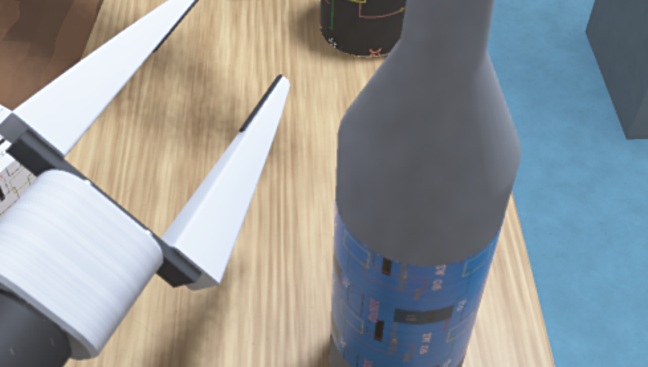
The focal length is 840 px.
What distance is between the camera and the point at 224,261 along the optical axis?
15.43 inches

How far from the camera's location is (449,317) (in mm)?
389

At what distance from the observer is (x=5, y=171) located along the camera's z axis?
0.510 meters

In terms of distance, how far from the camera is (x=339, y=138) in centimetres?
34.5

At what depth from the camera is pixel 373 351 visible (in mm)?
416

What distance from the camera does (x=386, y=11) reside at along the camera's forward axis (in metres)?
0.619

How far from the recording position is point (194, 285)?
1.325ft

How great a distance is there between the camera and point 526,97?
76.78 inches
